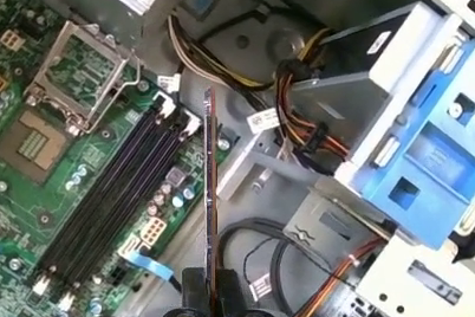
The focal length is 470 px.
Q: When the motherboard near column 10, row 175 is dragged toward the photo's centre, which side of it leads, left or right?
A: Right
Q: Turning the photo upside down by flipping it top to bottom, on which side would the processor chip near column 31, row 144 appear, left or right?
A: Left
